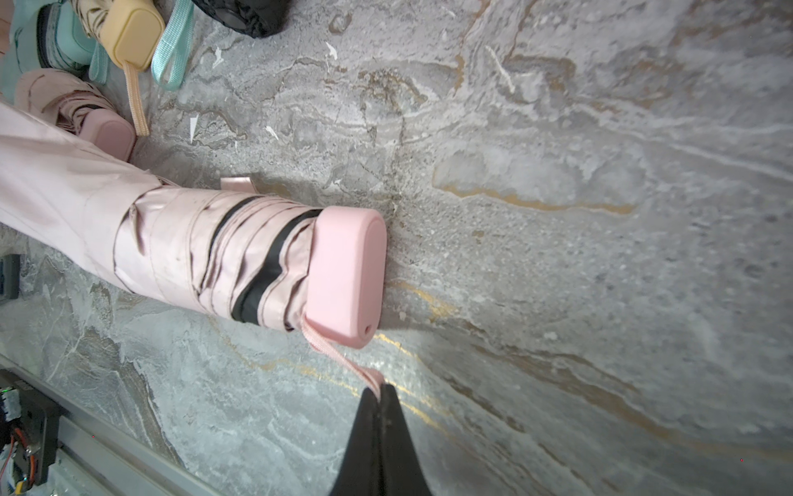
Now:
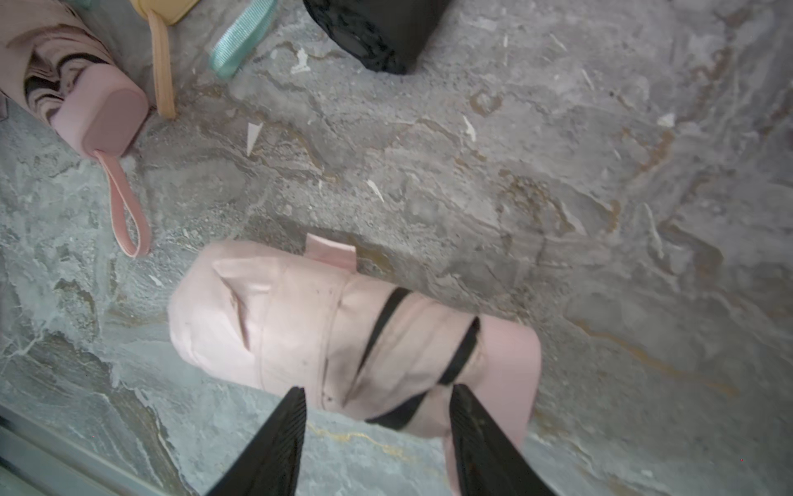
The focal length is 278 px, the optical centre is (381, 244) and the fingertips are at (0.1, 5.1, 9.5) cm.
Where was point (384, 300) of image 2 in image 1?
[240, 200]
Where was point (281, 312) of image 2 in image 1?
[164, 220]
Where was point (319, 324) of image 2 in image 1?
[186, 223]
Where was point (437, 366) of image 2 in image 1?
[265, 243]
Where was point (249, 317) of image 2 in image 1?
[144, 228]
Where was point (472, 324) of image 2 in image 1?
[311, 210]
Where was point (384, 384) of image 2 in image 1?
[230, 267]
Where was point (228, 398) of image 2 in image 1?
[189, 351]
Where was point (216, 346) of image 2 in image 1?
[127, 259]
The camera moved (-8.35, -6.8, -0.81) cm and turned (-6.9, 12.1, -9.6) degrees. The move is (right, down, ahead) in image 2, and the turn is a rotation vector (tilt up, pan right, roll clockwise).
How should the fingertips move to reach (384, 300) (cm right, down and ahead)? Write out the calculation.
Match in image 1: (240, 200)
Lens distortion: small
Without the rotation = (240, 200) rotated by (6.9, -12.1, 9.6) degrees = (164, 123)
Shift in x = 164 - 384 = -220 px
Pixels from centre = 164 - 381 = -217 px
Depth = (focal length * move right - pixels from centre * move ahead) / shift = (278 * (-8.35) - (-217) * (-0.81)) / (-220) = (-2321.3 - 175.77) / (-220) = -2497.07 / (-220) = 11.4 cm
Right of the camera ~ 0.1 cm
Down from the camera ~ 2.1 cm
Offset = (right, down, depth) - fingertips = (0.1, 2.1, 11.4) - (0.1, 5.1, 9.5) = (0.0, -3.0, 1.9) cm
Is that point where the fingertips would close? no
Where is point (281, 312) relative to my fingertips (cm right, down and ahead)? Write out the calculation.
Match in image 1: (164, 220)
Lens distortion: small
Without the rotation = (164, 220) rotated by (6.9, -12.1, 9.6) degrees = (53, 125)
Shift in x = 53 - 281 = -228 px
Pixels from centre = 53 - 381 = -328 px
Depth = (focal length * move right - pixels from centre * move ahead) / shift = (278 * (-8.35) - (-328) * (-0.81)) / (-228) = (-2321.3 - 265.68) / (-228) = -2586.98 / (-228) = 11.3 cm
Right of the camera ~ -4.1 cm
Down from the camera ~ 2.6 cm
Offset = (right, down, depth) - fingertips = (-4.1, 2.6, 11.3) - (0.1, 5.1, 9.5) = (-4.2, -2.5, 1.8) cm
Is that point where the fingertips would close? no
